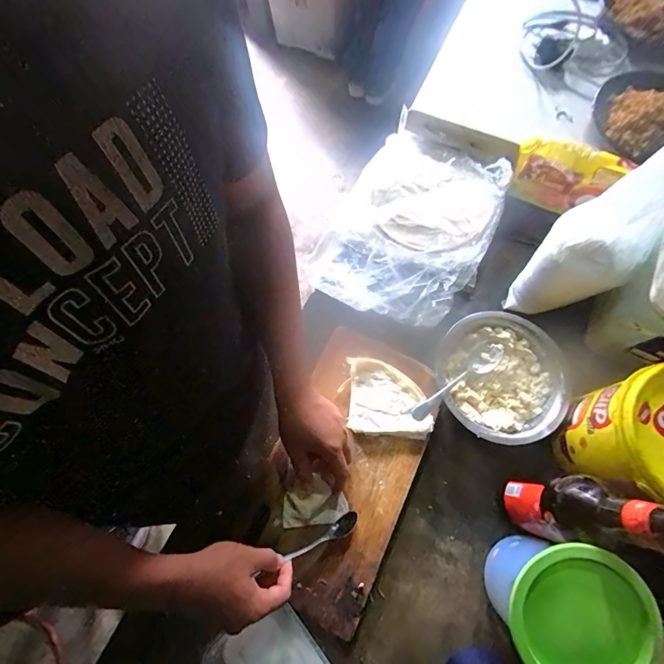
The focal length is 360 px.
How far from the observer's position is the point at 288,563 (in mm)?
424

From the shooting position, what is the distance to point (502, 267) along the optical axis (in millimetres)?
622

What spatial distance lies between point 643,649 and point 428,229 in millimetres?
544

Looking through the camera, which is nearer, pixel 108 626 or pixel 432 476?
pixel 432 476

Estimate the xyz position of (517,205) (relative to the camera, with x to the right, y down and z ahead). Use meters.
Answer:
(0.346, -0.236, 0.674)

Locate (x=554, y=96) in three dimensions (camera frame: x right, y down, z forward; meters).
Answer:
(0.397, -0.421, 0.644)

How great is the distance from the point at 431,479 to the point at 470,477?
0.182 feet

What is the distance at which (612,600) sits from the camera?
326mm

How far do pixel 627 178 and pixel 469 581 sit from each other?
1.752 ft

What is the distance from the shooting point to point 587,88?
664 millimetres

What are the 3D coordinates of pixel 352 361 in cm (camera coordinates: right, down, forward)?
(3.1, 4.4, 54.4)

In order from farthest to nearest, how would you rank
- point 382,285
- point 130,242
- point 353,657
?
point 382,285 → point 353,657 → point 130,242

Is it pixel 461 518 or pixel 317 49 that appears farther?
pixel 317 49

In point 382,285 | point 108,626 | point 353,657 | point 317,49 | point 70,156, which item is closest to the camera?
point 70,156

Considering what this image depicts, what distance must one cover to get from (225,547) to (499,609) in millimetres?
345

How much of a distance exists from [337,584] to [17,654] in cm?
131.8

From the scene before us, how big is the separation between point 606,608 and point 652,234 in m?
0.404

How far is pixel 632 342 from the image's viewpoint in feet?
1.631

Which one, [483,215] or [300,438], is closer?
[300,438]

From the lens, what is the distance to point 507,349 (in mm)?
551

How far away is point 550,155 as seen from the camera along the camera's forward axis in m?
0.579

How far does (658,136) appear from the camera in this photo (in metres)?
0.590

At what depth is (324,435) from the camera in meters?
0.445
